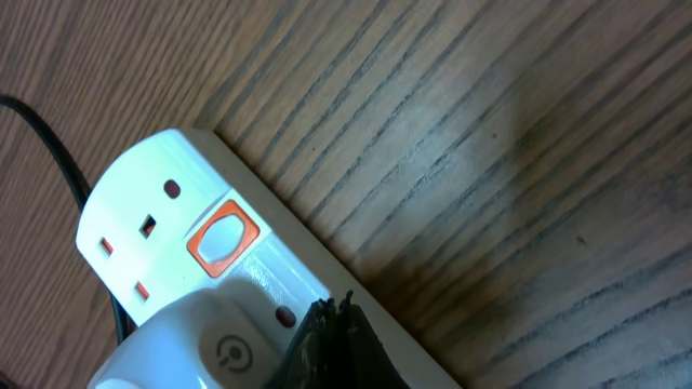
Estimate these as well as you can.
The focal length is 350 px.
Taking its longest dimension, the orange-rimmed switch measures about two centimetres.
In camera coordinates, the orange-rimmed switch has a depth of eleven centimetres.
